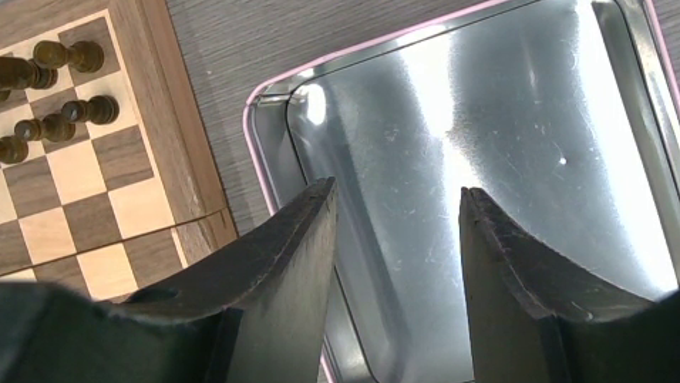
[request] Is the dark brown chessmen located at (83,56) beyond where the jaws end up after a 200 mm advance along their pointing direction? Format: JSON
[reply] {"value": false}
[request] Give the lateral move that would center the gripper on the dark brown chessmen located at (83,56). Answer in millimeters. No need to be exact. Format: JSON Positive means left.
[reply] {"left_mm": 167}
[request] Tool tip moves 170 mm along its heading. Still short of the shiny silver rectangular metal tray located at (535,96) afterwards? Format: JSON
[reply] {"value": false}
